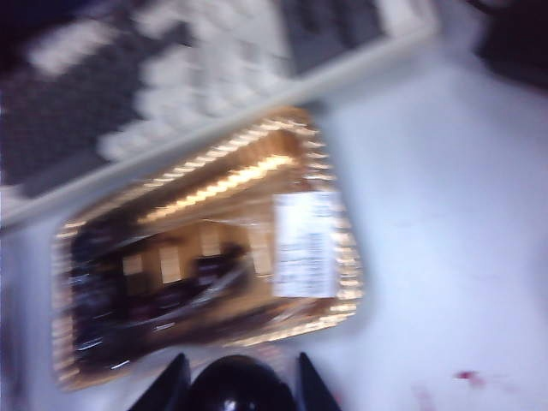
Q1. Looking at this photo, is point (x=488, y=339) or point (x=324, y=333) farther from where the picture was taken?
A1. point (x=324, y=333)

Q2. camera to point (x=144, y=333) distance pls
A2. ~0.262 m

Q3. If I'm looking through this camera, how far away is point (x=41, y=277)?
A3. ~0.367 m

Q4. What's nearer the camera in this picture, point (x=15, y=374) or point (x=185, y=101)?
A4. point (x=185, y=101)

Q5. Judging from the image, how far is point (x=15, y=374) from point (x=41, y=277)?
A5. ~0.086 m

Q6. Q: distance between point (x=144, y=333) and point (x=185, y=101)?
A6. ~0.161 m

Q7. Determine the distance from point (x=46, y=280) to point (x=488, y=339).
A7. ~0.360 m

